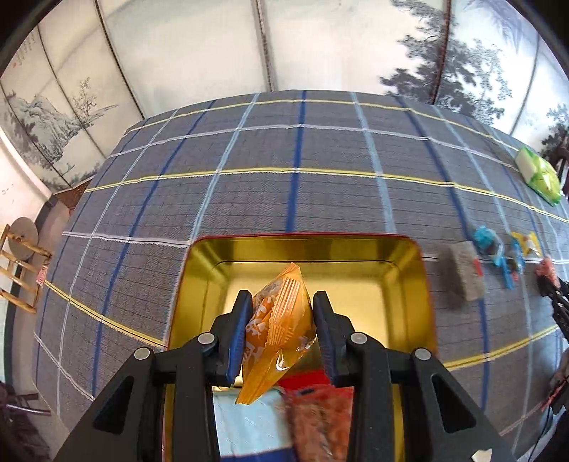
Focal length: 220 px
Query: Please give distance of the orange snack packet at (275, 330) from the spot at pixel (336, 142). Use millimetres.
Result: 272
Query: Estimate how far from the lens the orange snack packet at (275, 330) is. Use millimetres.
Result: 95
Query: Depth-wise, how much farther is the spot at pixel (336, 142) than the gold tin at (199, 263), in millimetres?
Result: 114
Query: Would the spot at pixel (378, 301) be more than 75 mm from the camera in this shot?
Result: Yes
